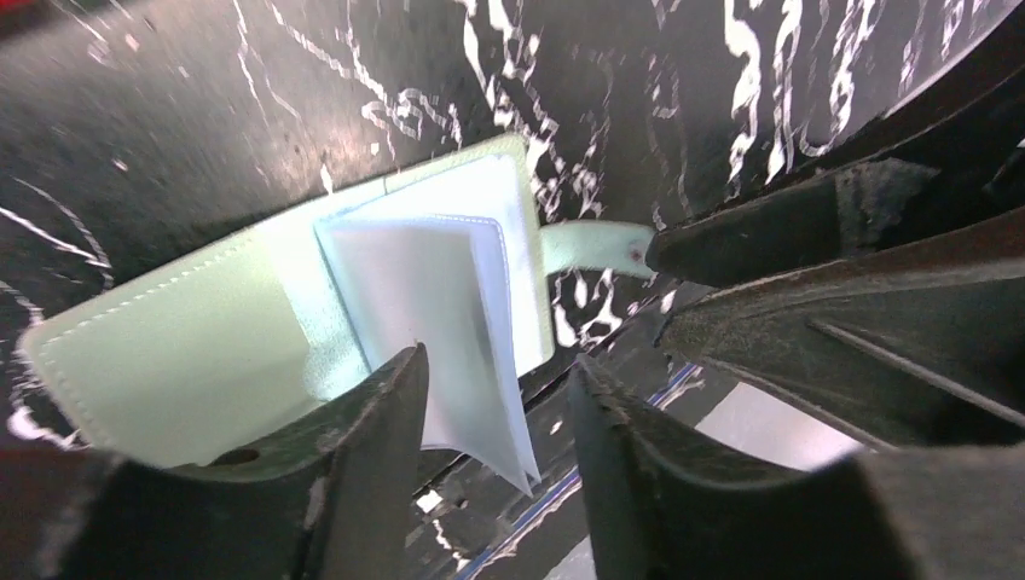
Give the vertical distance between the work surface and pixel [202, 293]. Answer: 0.0in
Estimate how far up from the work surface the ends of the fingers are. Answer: 2.2in
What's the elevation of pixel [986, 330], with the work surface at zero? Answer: 5.7in
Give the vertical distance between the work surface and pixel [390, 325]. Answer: 0.6in
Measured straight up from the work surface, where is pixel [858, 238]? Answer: 4.2in
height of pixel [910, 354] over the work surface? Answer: 5.3in
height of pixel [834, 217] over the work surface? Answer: 4.0in
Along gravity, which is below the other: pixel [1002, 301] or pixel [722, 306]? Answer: pixel [722, 306]
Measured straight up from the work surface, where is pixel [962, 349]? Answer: 5.6in
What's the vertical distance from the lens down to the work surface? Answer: 6.5in
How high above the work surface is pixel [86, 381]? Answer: 0.0in
